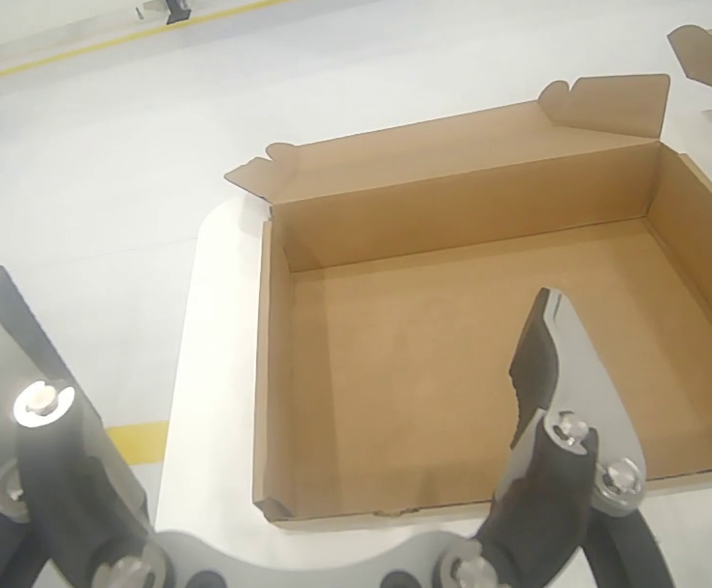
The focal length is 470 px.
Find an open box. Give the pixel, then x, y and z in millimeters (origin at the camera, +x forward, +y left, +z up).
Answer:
(466, 198), at (383, -89, 78)

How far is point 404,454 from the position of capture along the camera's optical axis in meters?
0.310

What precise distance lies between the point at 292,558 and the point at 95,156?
7.163ft

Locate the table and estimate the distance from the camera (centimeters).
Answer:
(209,393), 35.2 centimeters

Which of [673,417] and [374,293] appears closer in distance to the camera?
[673,417]

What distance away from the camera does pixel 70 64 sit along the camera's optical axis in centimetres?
263.1

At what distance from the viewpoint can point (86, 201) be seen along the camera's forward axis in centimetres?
178.1

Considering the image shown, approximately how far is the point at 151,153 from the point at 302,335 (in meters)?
1.865

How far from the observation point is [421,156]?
0.480 m

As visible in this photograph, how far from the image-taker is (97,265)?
1.556 metres

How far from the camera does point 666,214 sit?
1.232ft

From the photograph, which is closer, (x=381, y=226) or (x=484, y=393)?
(x=484, y=393)

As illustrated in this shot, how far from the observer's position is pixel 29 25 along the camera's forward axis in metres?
2.657

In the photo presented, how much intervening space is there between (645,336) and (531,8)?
2301 millimetres

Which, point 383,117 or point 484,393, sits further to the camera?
point 383,117

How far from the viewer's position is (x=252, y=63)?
2.218 metres

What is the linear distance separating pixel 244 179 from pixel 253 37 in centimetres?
242.8

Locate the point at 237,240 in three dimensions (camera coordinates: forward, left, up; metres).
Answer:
(0.453, 0.118, 0.054)

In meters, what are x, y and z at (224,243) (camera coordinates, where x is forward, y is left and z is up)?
(0.453, 0.131, 0.051)
